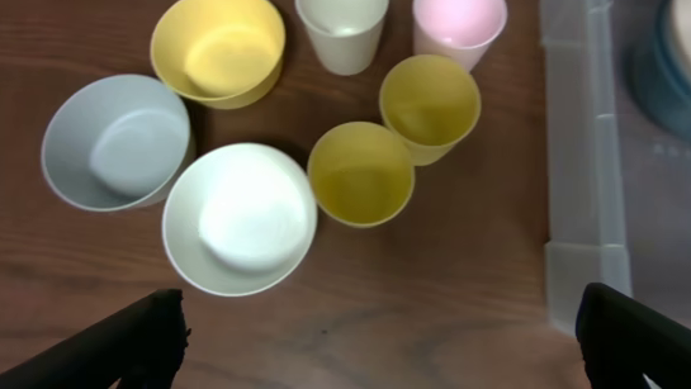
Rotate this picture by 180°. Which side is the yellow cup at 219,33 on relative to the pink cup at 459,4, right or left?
right
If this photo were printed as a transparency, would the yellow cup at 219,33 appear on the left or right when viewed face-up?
left
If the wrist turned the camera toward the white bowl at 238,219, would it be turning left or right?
left
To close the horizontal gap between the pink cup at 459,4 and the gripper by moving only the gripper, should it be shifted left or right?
right
